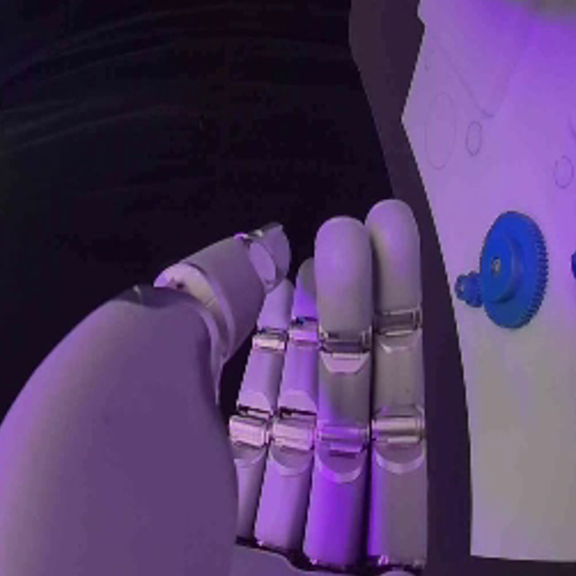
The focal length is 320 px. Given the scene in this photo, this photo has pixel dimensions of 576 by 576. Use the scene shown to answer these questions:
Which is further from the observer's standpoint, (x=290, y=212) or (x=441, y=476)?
(x=290, y=212)

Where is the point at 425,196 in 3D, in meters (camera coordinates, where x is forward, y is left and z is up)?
(0.331, -0.151, 0.081)

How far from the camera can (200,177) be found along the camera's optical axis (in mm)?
803

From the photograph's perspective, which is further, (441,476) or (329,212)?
(329,212)

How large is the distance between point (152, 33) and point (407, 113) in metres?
1.092

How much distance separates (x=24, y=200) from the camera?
79.3 cm

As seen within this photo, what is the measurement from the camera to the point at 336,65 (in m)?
0.974

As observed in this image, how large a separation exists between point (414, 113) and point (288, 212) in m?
0.443

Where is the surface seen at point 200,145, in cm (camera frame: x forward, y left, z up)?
(84.6, 23.1, 33.3)

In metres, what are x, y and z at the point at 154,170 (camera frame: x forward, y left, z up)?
(0.816, 0.360, 0.280)

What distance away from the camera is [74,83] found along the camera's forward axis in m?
0.998

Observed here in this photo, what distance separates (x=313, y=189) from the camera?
79.3 cm

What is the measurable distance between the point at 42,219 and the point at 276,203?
0.716 m

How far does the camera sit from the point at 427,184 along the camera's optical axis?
326 millimetres

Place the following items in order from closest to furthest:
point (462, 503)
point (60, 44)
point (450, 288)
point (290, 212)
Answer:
point (462, 503)
point (450, 288)
point (290, 212)
point (60, 44)

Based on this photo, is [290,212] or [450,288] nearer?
[450,288]

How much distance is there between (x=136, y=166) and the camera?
2.706 feet

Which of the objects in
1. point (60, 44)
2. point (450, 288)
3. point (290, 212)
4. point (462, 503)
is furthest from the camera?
point (60, 44)

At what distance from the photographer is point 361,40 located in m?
0.525

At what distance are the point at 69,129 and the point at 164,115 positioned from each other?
0.391 m

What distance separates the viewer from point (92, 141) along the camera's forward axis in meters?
0.877

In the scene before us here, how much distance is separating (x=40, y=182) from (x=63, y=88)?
1.437ft

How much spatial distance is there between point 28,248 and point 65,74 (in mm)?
760
